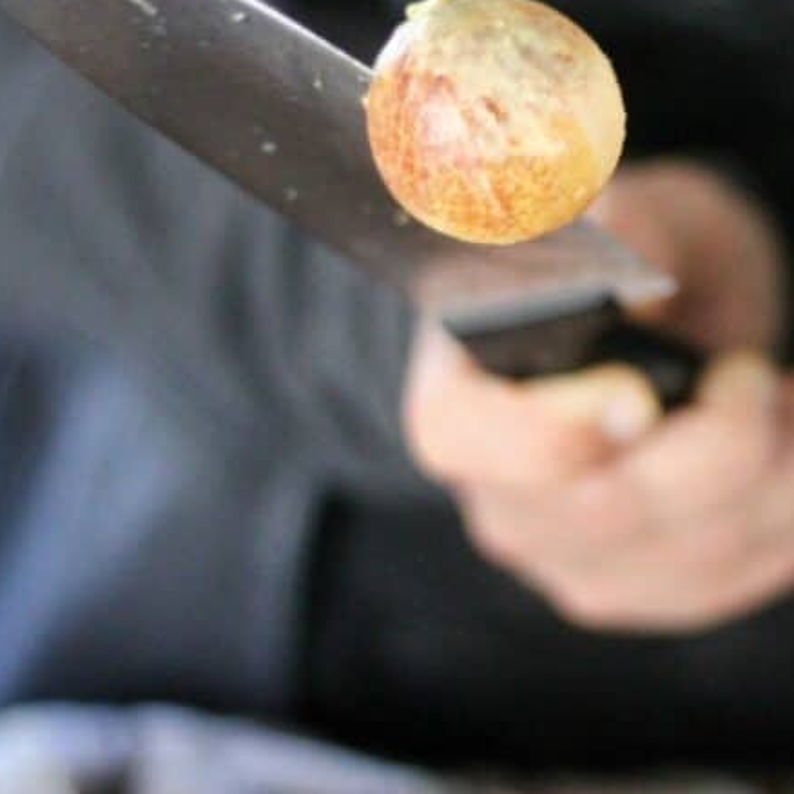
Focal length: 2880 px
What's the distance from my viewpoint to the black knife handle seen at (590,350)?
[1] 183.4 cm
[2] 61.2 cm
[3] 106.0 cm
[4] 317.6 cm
[2] 61.2 cm
